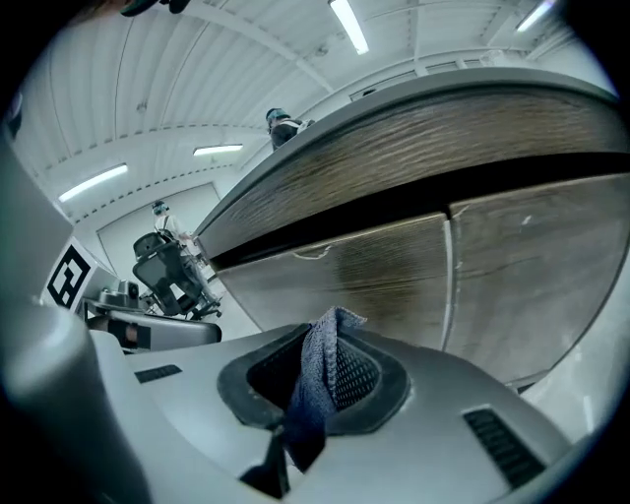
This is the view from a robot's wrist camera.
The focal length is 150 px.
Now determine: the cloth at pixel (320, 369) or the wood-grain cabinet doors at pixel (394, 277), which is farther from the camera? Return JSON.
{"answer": "wood-grain cabinet doors"}
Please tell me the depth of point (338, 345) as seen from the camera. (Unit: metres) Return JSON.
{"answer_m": 0.081}
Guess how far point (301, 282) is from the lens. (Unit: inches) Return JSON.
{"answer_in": 7.3}
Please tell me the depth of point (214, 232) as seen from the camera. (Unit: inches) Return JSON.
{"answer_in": 8.5}
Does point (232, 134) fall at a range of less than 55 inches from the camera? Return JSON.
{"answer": false}
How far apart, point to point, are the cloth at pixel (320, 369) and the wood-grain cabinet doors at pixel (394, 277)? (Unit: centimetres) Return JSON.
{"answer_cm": 10.2}
